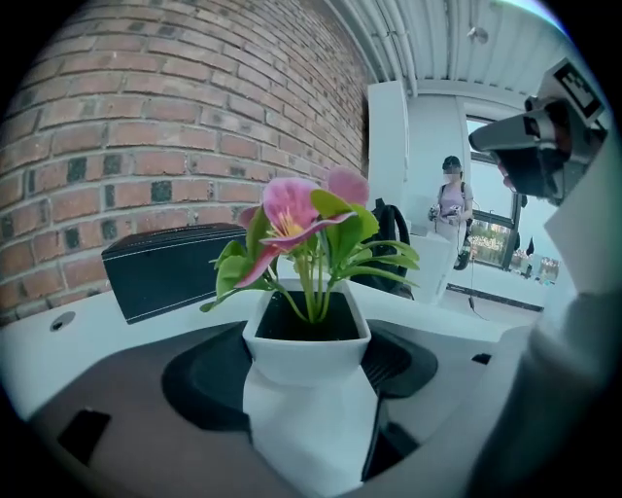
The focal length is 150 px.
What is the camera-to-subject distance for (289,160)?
44.9cm

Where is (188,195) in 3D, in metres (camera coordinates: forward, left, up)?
(0.246, 0.258, 0.111)

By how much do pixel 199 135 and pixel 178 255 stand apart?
0.277 metres

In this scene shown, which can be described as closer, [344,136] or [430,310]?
[430,310]

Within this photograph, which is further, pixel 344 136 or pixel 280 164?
pixel 344 136

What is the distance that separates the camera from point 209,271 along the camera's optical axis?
18.0 centimetres

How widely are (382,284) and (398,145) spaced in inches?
36.36

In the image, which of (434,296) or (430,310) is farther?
(434,296)

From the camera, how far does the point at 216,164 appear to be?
27.7 cm

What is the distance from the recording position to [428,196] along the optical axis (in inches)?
62.16

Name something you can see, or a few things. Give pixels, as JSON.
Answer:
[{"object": "small white pot", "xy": [305, 340]}, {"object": "person", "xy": [453, 210]}]

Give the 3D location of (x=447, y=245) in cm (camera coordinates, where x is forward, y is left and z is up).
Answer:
(74.3, -88.0, 1.9)

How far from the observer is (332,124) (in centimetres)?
59.9

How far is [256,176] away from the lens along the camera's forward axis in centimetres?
36.9

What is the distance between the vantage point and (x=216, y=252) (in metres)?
0.183

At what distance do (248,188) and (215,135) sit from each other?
154 mm

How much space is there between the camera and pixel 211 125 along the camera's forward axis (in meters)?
0.235

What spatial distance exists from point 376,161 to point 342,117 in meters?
0.398
